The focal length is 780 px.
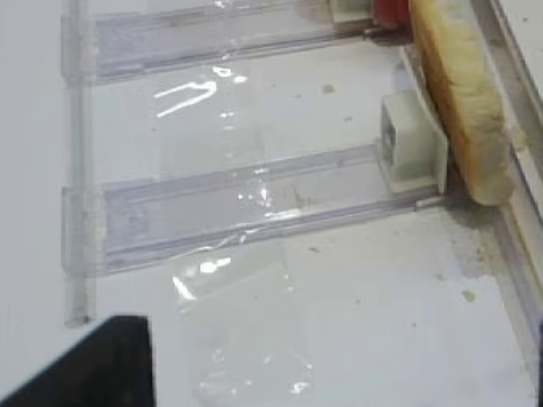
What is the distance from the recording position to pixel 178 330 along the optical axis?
304 mm

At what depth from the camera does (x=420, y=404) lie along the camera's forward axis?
0.279 metres

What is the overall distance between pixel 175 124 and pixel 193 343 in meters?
0.107

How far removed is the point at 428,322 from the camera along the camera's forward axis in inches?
11.61

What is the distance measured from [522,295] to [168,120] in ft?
0.566

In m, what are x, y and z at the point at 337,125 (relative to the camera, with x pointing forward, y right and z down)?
(0.350, 0.029, -0.035)

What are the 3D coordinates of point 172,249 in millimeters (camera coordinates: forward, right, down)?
(323, -40, 18)

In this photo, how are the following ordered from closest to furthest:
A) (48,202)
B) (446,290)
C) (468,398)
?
(468,398)
(446,290)
(48,202)

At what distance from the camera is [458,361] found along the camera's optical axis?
28.6cm

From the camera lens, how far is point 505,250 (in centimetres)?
30.7

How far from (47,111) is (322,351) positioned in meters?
0.173

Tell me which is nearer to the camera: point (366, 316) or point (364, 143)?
point (366, 316)

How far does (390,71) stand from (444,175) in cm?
8.3

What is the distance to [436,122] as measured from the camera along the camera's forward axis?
281mm

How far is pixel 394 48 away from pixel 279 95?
0.061 m

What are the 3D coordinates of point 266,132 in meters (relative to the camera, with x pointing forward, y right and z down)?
(0.351, -0.002, -0.032)

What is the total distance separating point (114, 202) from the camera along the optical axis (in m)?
0.338

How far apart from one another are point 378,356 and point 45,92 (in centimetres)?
19.9

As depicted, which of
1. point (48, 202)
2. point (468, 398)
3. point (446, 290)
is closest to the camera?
point (468, 398)

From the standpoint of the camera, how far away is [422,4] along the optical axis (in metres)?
0.270

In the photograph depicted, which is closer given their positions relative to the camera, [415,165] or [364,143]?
[415,165]

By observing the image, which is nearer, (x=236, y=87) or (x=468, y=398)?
(x=468, y=398)

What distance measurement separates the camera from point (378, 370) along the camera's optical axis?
0.287 meters
